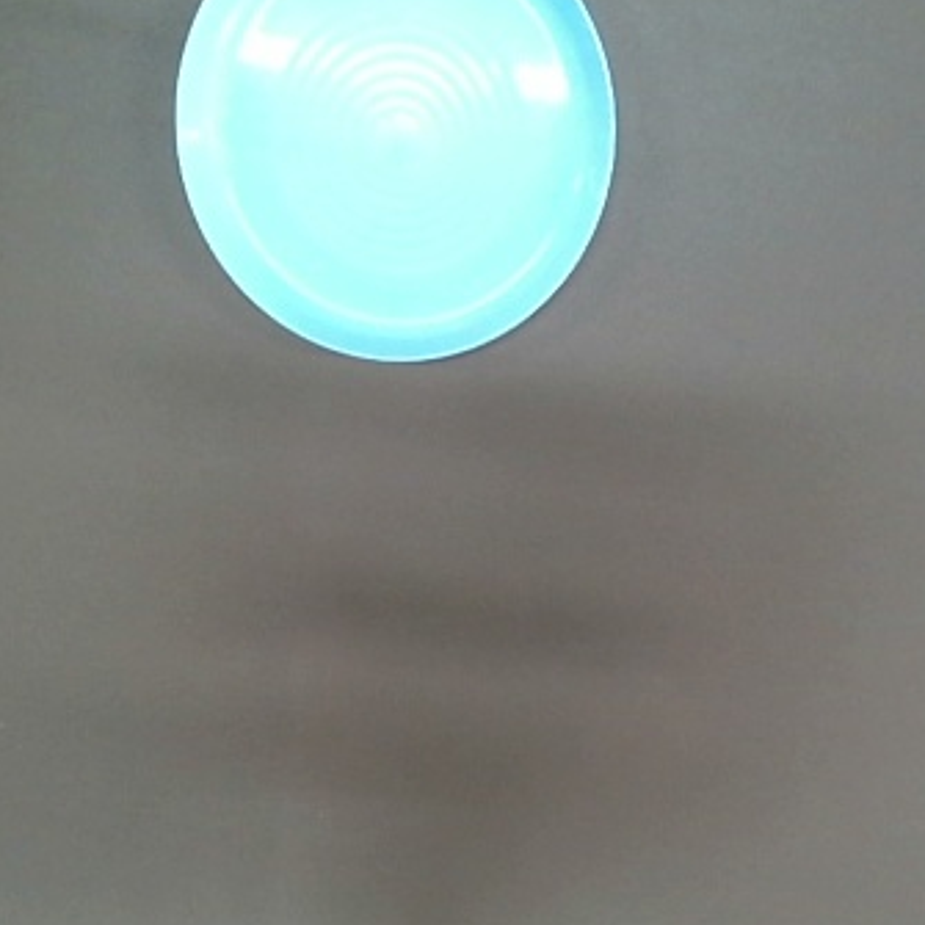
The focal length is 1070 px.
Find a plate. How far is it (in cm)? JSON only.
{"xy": [398, 114], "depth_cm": 45.8}
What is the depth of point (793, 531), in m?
0.527
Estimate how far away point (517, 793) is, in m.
0.584
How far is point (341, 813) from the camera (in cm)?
58.9
